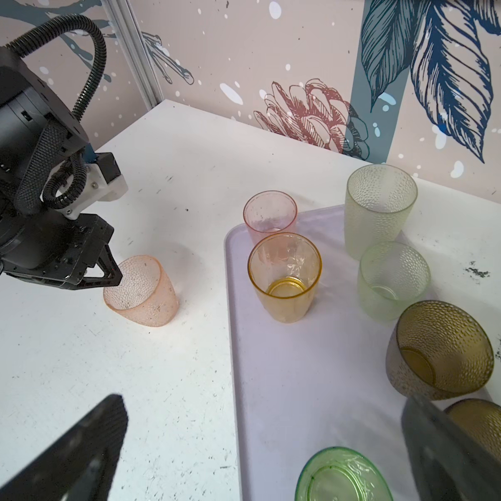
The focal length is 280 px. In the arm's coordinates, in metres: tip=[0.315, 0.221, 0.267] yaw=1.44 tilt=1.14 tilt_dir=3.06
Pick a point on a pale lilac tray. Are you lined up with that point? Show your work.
Pale lilac tray: pixel (317, 397)
Where the gripper would land if lowered vertically: (290, 458)
Error right in the image: about 0.036 m
Error up in the image: about 0.052 m
Image right, in the arm's axes = (cos(yaw), sin(yaw)) = (cos(1.44), sin(1.44)) = (0.130, 0.991)
Image up, in the arm's axes = (-sin(yaw), cos(yaw)) = (-0.991, 0.130)
Move = error right * image right + error up * image up = 0.036 * (0.130, 0.991) + 0.052 * (-0.991, 0.130) = (-0.047, 0.042) m
Goal = tip + move = (0.315, 0.221) + (-0.047, 0.042) = (0.268, 0.263) m
Length of the move = sqrt((-0.047)^2 + 0.042^2) = 0.063 m
Lined up (within 0.02 m)? 0.063 >= 0.02, so no
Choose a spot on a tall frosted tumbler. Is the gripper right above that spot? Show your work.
Tall frosted tumbler: pixel (381, 188)
Where the gripper would land if lowered vertically: (290, 458)
Error right in the image: about 0.145 m
Error up in the image: about 0.272 m
Image right, in the arm's axes = (cos(yaw), sin(yaw)) = (cos(1.44), sin(1.44)) = (0.130, 0.991)
Image up, in the arm's axes = (-sin(yaw), cos(yaw)) = (-0.991, 0.130)
Move = error right * image right + error up * image up = 0.145 * (0.130, 0.991) + 0.272 * (-0.991, 0.130) = (-0.251, 0.179) m
Goal = tip + move = (0.315, 0.221) + (-0.251, 0.179) = (0.064, 0.400) m
Length of the move = sqrt((-0.251)^2 + 0.179^2) = 0.308 m
Lined up (within 0.02 m)? 0.308 >= 0.02, so no
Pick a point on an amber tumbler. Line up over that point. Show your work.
Amber tumbler: pixel (439, 357)
Where the gripper would land if lowered vertically: (290, 458)
Error right in the image: about 0.170 m
Error up in the image: about 0.080 m
Image right, in the arm's axes = (cos(yaw), sin(yaw)) = (cos(1.44), sin(1.44)) = (0.130, 0.991)
Image up, in the arm's axes = (-sin(yaw), cos(yaw)) = (-0.991, 0.130)
Move = error right * image right + error up * image up = 0.170 * (0.130, 0.991) + 0.080 * (-0.991, 0.130) = (-0.057, 0.179) m
Goal = tip + move = (0.315, 0.221) + (-0.057, 0.179) = (0.258, 0.400) m
Length of the move = sqrt((-0.057)^2 + 0.179^2) = 0.188 m
Lined up already (within 0.02 m)? 0.188 >= 0.02, so no
